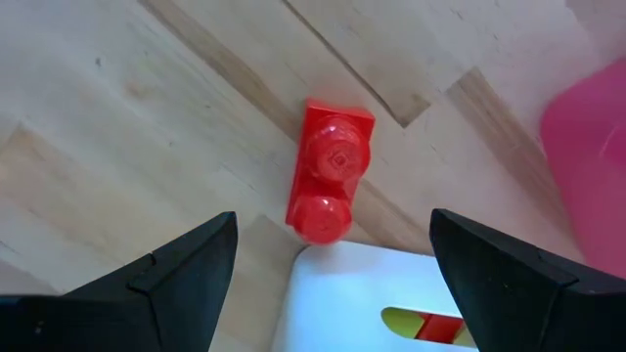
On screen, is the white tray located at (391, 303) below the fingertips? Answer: Yes.
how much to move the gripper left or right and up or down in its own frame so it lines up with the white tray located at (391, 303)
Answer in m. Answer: Move 0.026 metres to the right and 0.050 metres down.
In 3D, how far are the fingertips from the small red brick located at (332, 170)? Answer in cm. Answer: Close to 3.4 centimetres.
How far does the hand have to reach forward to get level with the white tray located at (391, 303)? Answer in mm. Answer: Approx. 19 millimetres.
